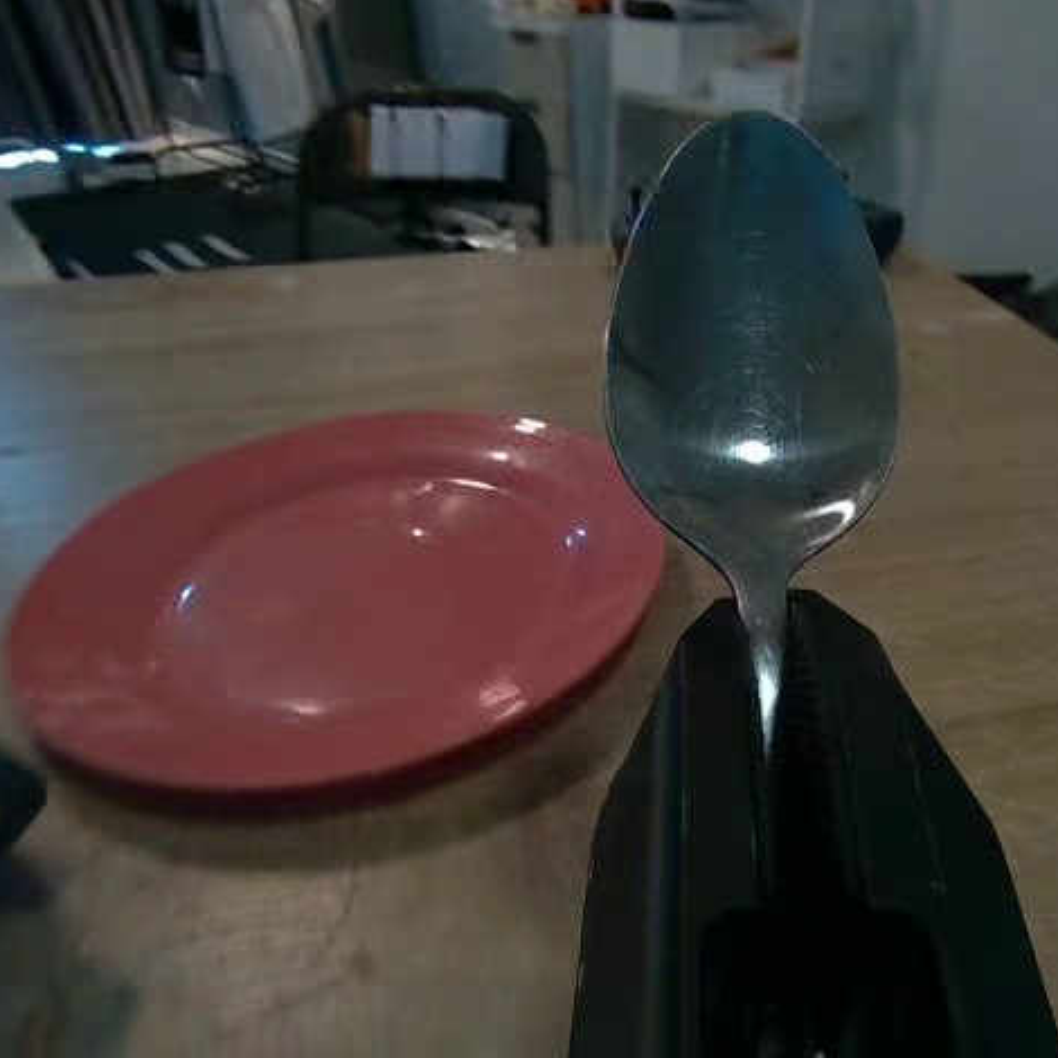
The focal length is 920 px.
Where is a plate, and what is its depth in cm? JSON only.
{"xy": [323, 595], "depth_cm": 31.4}
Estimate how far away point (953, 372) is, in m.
0.494
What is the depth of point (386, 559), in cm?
33.3
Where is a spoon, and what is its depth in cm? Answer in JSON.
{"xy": [750, 338], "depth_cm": 12.3}
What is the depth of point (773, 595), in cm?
10.4
